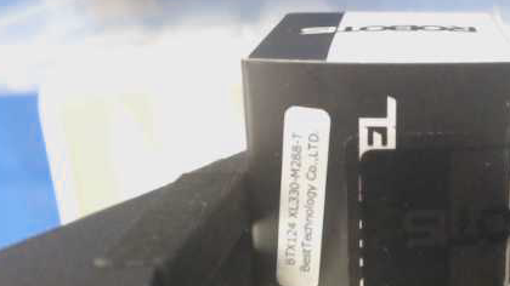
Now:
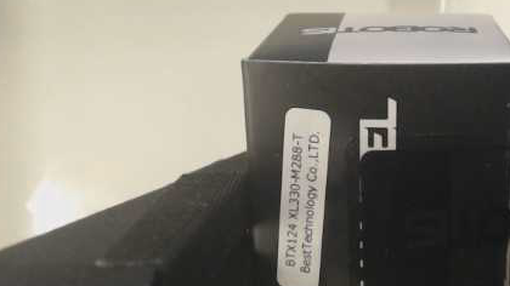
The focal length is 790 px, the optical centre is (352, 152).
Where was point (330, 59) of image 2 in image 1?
moved
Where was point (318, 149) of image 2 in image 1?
moved
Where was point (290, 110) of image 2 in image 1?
moved
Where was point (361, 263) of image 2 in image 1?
moved
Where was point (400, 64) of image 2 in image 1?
moved
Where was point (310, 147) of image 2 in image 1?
moved
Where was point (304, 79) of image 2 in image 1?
moved
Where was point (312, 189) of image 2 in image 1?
moved
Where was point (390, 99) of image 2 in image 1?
moved
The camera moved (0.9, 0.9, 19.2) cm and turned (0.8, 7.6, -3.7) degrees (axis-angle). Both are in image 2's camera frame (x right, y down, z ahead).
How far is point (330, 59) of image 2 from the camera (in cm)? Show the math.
Same point in image 1: it moved, so can't triangulate
Depth: about 13.1 cm
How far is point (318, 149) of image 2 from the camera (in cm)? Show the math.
Same point in image 1: it moved, so can't triangulate
Depth: about 13.4 cm
